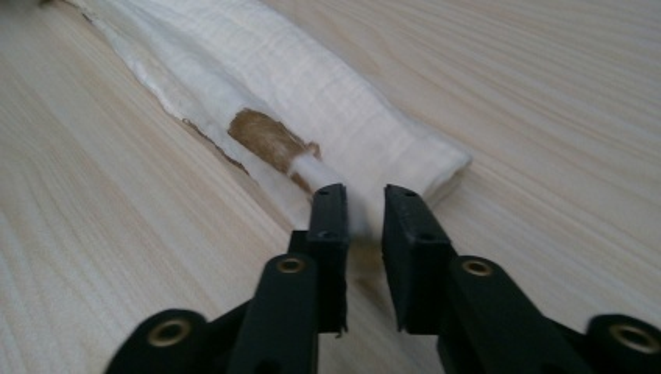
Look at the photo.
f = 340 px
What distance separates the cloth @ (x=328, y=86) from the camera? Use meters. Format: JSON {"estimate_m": 0.145}
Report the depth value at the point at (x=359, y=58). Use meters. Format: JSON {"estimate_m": 0.186}
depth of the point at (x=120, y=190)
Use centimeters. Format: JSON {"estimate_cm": 14.8}
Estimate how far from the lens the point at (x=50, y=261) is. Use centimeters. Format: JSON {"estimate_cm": 13.3}
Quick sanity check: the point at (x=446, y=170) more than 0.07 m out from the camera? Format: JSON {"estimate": true}
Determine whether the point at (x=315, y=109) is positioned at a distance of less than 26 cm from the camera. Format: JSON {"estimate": true}
